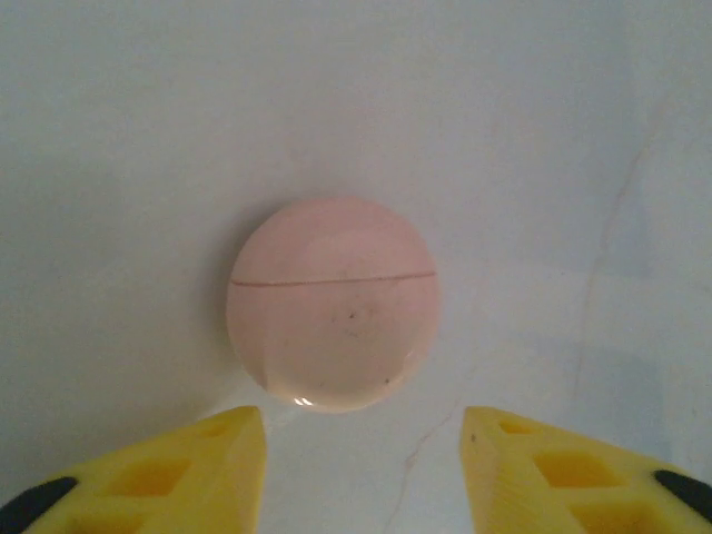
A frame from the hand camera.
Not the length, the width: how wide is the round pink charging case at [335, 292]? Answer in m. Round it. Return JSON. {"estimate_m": 0.05}
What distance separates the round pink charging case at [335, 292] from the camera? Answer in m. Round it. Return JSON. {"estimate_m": 0.09}
